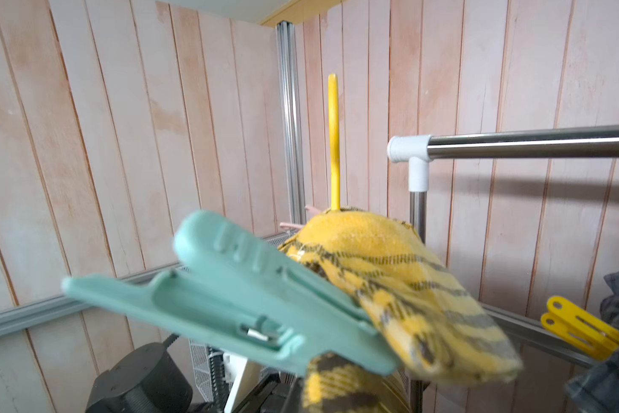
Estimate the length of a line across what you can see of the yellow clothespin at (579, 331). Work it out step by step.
True size ≈ 2.2 cm
Edges: (572, 344), (591, 314)
Size in the image = √((591 − 572)² + (344 − 314)²) = 36 px
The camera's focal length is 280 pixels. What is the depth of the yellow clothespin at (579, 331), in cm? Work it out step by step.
Depth = focal length × true size ÷ size in the image = 280 × 2.2 ÷ 36 = 17.1 cm
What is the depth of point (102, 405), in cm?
24.4
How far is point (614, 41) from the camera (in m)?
0.365
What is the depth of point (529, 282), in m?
0.489
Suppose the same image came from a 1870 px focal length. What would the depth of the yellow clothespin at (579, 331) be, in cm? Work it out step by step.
Depth = focal length × true size ÷ size in the image = 1870 × 2.2 ÷ 36 = 114.3 cm
